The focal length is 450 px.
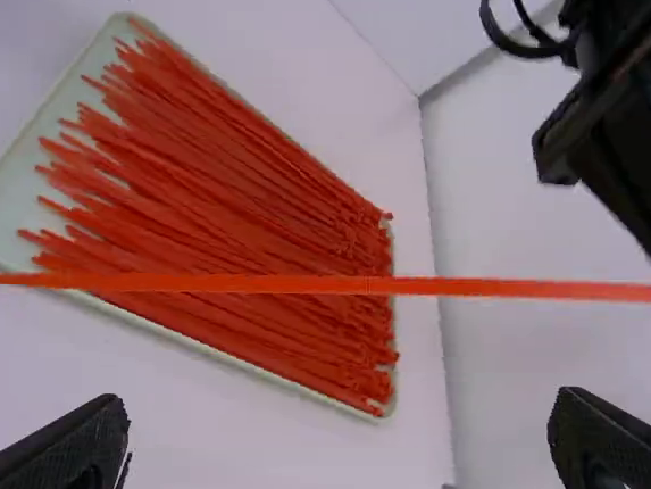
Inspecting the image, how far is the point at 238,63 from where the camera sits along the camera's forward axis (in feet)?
1.607

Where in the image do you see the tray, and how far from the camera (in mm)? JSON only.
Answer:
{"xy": [7, 220], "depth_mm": 259}

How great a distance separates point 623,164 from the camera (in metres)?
0.161

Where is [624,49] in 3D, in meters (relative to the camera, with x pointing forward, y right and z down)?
(0.160, 0.110, -0.071)

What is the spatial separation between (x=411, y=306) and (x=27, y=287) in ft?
1.361

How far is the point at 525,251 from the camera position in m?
0.584

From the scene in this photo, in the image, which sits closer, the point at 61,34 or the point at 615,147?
the point at 615,147

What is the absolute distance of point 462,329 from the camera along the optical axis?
58.9 centimetres

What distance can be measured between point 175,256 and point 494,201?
502 mm

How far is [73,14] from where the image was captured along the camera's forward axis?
1.171 feet

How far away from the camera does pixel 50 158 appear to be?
0.292 meters

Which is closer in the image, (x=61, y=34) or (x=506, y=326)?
(x=61, y=34)

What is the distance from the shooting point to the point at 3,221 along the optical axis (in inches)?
10.15

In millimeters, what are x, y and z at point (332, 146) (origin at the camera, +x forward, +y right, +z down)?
(568, 9, -124)

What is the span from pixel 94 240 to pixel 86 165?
0.188 ft

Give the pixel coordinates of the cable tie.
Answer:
(349,283)

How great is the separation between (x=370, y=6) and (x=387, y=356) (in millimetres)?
609

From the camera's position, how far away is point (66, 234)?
0.914 feet

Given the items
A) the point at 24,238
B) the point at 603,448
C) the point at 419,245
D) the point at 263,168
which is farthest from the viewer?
the point at 419,245
